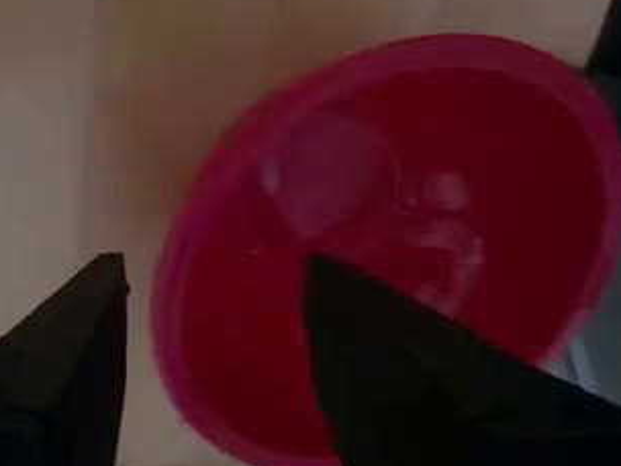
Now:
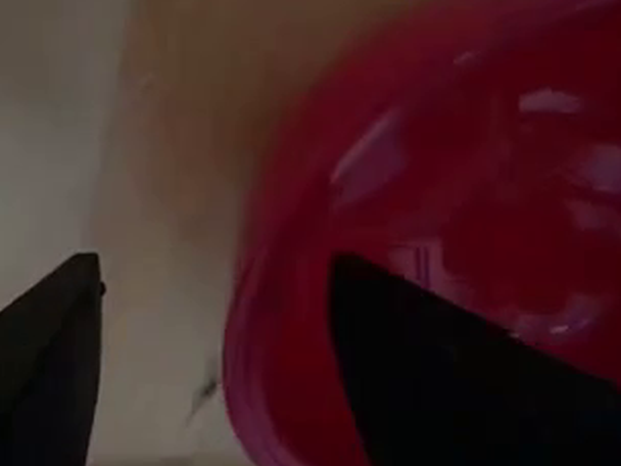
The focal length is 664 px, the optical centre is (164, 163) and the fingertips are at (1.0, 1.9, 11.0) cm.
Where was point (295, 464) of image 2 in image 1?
[243, 443]
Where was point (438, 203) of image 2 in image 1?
[324, 218]
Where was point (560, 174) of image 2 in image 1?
[414, 198]
